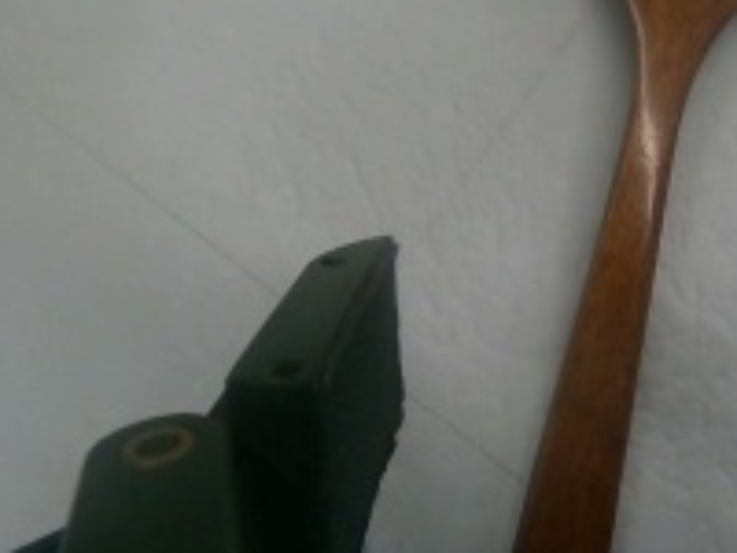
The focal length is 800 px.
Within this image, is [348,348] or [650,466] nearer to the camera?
[348,348]

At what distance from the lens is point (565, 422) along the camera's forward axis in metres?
0.13

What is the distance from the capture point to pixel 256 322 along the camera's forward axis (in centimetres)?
14.7

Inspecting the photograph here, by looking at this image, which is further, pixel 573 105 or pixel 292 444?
pixel 573 105

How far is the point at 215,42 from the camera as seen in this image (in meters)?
0.15

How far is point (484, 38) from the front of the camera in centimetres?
14.4

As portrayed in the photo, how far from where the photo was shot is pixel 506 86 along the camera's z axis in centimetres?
14.2

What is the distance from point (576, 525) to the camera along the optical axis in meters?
0.13

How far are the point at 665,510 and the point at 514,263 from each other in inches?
1.93

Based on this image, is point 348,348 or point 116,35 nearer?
point 348,348

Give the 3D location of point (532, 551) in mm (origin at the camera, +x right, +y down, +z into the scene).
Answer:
(27, 44, 128)

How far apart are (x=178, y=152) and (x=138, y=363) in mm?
38

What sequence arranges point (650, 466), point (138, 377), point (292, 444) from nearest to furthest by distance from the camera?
point (292, 444) → point (650, 466) → point (138, 377)

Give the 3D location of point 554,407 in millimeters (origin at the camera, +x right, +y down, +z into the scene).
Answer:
(31, 22, 130)

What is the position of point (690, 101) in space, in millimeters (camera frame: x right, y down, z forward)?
(58, -32, 135)

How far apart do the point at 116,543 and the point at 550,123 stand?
10.4 cm

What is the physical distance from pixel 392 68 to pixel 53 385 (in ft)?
0.27

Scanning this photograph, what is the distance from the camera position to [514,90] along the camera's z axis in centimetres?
14.2

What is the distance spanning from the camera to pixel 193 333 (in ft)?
0.49

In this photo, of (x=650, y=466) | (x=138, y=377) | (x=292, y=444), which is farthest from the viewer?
(x=138, y=377)

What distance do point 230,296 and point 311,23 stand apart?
0.05 meters

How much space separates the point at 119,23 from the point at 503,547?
0.386ft

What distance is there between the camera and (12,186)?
6.29 inches
